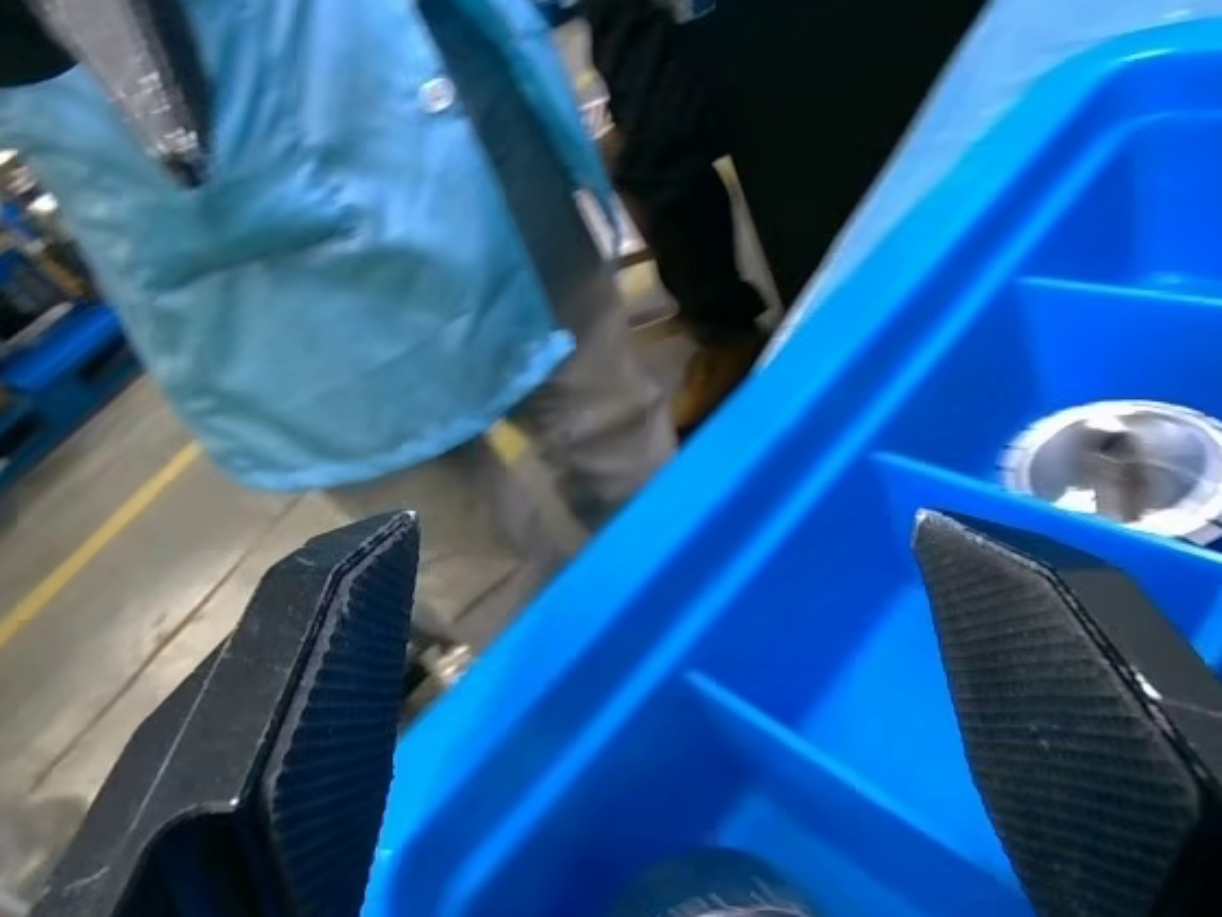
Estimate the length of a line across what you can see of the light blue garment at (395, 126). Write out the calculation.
True span ≈ 34.4 cm
Opposite edges: (123, 315), (545, 24)
Span in pixels = √((545 − 123)² + (315 − 24)²) = 513 px
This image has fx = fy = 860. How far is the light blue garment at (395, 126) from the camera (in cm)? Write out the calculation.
Depth = focal length × true span / span in pixels = 860 × 34.4 / 513 = 57.7 cm
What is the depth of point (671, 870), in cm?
12.9
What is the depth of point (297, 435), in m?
0.600
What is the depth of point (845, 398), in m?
0.149
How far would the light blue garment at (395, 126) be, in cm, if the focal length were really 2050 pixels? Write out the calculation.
Depth = focal length × true span / span in pixels = 2050 × 34.4 / 513 = 137.5 cm
